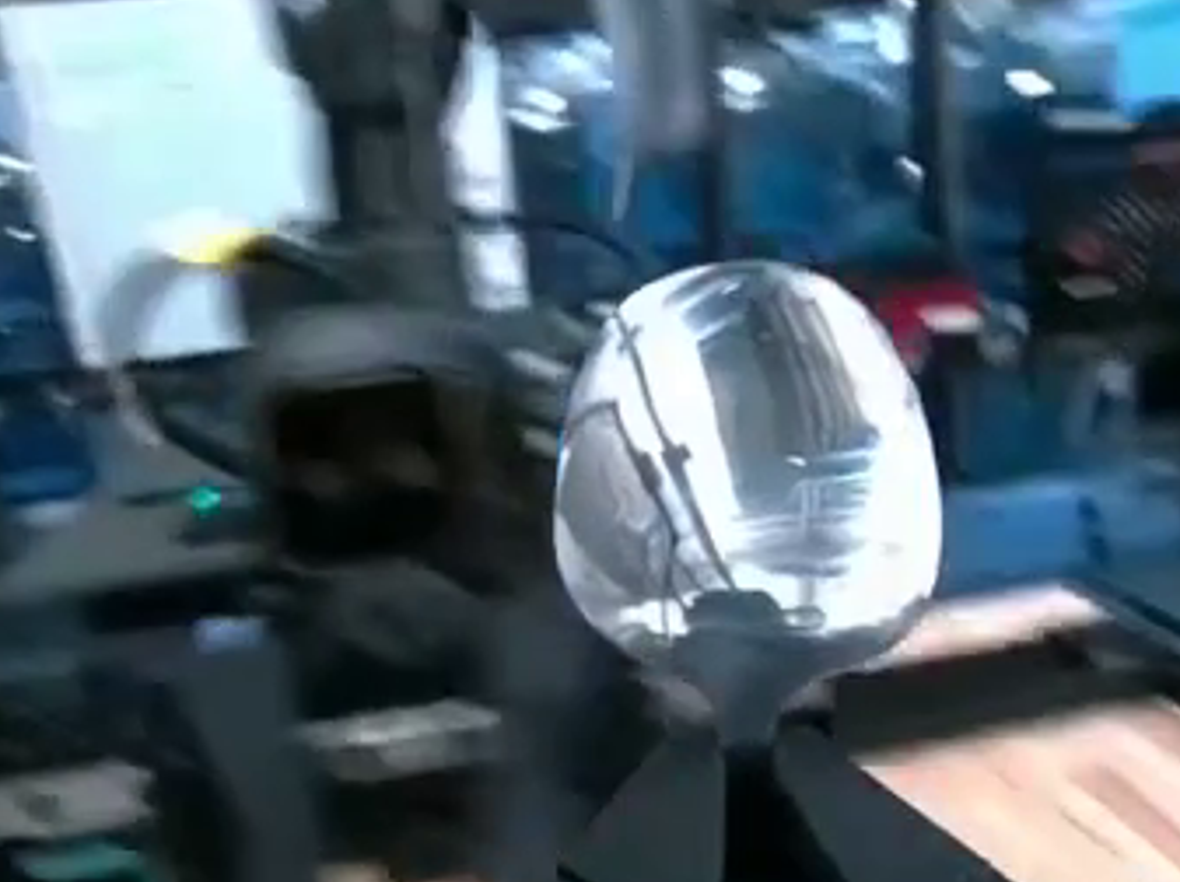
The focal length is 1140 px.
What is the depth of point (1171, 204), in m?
2.11
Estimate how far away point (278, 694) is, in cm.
21.6
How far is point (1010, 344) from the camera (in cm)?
224.3
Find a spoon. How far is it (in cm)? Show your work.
Pixel: (747, 477)
Opposite edges: (611, 316), (873, 653)
Size in the image = sqrt((873 - 611)**2 + (653 - 316)**2) = 427 px
True size ~ 4.3 cm
Depth = focal length * true size / size in the image = 1140 * 4.3 / 427 = 11.5 cm
